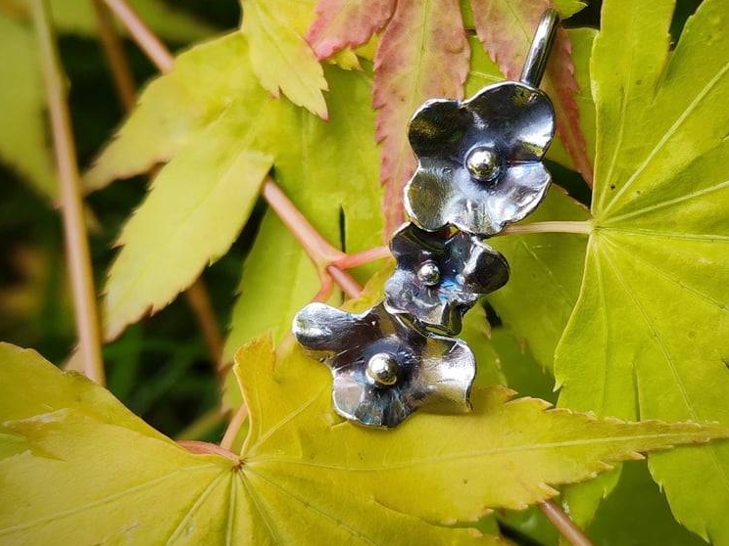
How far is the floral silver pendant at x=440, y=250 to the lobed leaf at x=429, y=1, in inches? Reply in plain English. 1.0 inches
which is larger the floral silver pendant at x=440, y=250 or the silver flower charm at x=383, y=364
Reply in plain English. The floral silver pendant comes out bigger.
